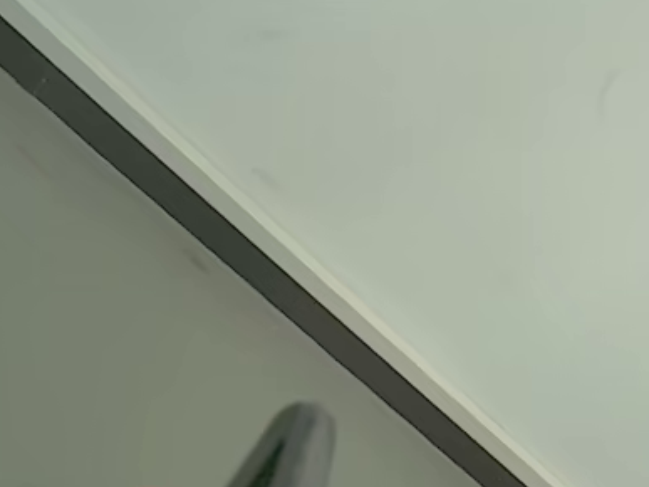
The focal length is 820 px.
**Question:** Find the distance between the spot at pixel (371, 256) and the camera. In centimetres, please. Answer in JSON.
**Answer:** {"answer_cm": 75.4}

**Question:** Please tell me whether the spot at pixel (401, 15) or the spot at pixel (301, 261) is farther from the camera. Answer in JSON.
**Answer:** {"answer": "spot at pixel (301, 261)"}

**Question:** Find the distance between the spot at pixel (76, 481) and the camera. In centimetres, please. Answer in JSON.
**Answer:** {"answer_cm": 58.6}

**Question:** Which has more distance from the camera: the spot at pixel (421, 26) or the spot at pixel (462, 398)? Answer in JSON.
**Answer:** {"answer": "spot at pixel (462, 398)"}

